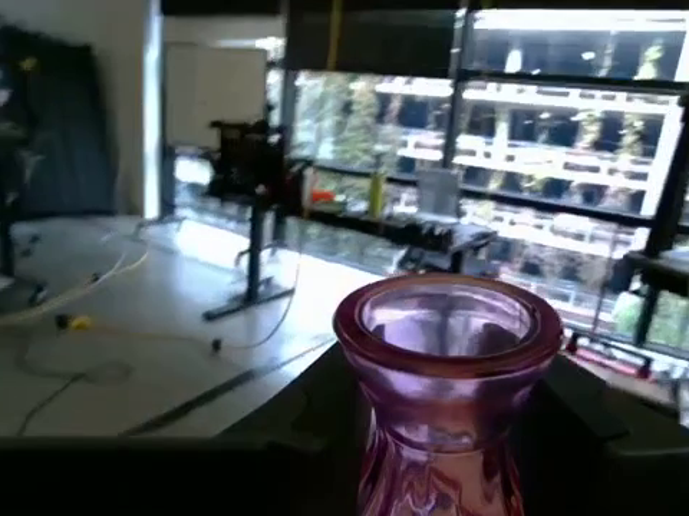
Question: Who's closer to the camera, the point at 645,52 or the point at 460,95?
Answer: the point at 645,52

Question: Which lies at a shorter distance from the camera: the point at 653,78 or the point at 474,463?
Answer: the point at 474,463

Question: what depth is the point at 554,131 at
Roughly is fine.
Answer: 285 cm

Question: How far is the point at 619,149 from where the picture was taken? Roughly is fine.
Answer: 270 cm

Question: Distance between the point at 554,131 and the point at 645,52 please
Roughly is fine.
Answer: 64 cm

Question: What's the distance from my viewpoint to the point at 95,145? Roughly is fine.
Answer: 424 cm

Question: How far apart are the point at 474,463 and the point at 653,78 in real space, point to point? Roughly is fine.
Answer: 321 cm

